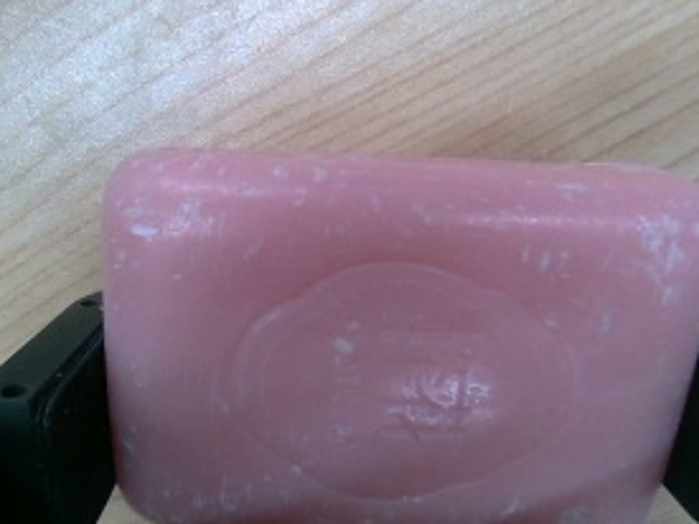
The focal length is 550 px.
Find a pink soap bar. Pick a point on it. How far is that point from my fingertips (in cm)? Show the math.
Where the fingertips would meet: at (367, 315), depth ≈ 11.2 cm
Pink soap bar: at (405, 326), depth ≈ 6.4 cm
Ahead = object depth - fingertip depth = 6.4 - 11.2 = -4.8 cm
Right of the fingertips ≈ 0.0 cm
Down from the fingertips ≈ 0.0 cm
Distance = √(ahead² + right² + down²) = √((-4.8)² + 0.0² + 0.0²) = 4.8 cm
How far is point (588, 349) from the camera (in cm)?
6.4
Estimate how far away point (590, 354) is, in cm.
6.4
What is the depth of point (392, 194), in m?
0.06
